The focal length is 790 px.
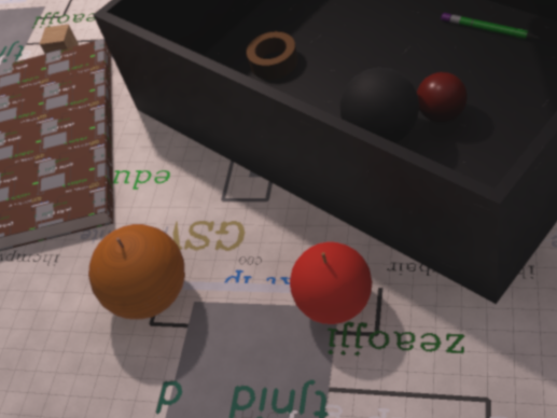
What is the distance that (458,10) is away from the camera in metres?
0.78

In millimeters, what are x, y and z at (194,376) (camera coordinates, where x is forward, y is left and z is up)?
(588, 63, -125)

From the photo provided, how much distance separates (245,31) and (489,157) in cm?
30.2

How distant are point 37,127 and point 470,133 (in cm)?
41.1

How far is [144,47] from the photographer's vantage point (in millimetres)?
666

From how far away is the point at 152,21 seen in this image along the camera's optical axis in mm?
735

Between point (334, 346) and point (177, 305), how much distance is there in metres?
0.13

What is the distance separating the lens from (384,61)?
0.75m

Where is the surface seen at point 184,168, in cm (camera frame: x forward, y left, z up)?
(72.1, 8.6, 3.7)

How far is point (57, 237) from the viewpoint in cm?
69.9

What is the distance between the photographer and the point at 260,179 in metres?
0.69

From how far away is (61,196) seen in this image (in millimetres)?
703

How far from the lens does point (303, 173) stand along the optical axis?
25.03 inches
